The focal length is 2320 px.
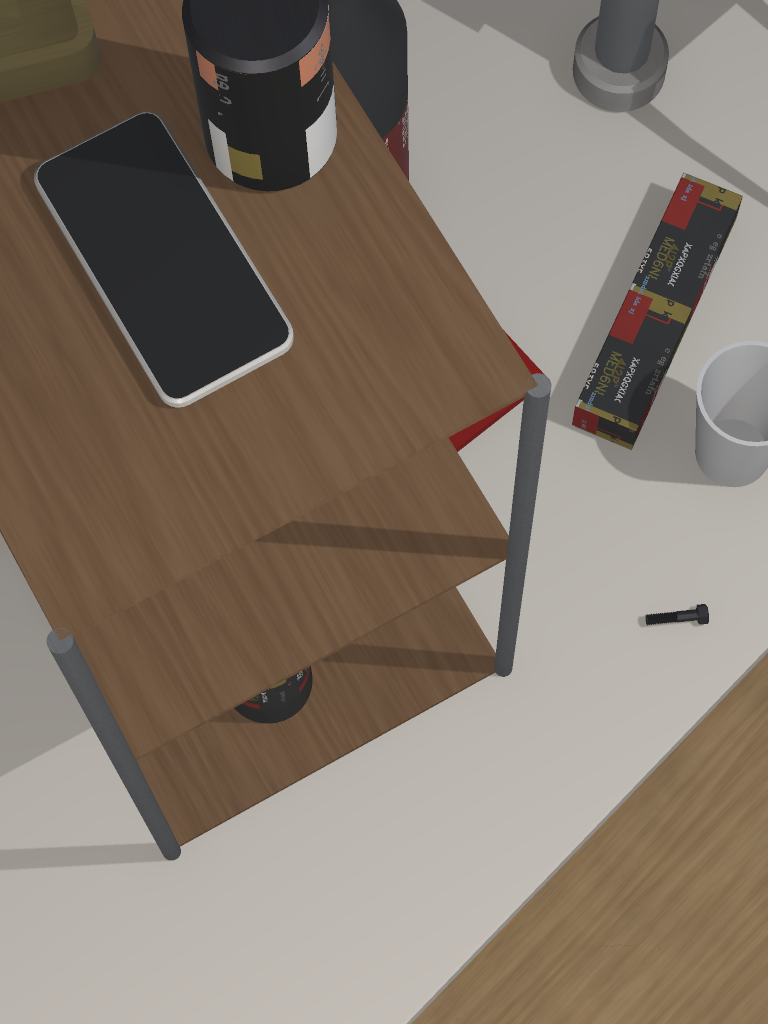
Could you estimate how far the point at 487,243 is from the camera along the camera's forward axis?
1693 millimetres

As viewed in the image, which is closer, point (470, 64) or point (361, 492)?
point (361, 492)

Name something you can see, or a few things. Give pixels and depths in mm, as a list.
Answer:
- phone [163,259]: 1125 mm
- cup [734,413]: 1632 mm

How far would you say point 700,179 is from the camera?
65.55 inches

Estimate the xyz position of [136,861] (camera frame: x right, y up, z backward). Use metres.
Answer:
(-0.165, -0.233, -1.547)

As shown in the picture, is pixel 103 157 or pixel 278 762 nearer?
pixel 103 157

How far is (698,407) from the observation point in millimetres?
1535

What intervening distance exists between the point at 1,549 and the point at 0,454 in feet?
1.736

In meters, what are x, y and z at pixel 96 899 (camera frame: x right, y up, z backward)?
(-0.191, -0.257, -1.539)

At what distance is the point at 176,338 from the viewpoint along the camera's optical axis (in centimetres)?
111.1

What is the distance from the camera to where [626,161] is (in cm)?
171.4

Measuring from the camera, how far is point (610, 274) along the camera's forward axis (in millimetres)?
1684

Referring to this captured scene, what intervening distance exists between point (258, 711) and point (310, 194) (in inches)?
19.43

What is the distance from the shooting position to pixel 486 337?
111.8 centimetres

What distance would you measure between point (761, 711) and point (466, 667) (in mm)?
1033

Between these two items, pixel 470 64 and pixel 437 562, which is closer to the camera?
pixel 437 562

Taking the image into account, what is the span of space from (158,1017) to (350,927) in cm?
13.8

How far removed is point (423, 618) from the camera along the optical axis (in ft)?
5.231
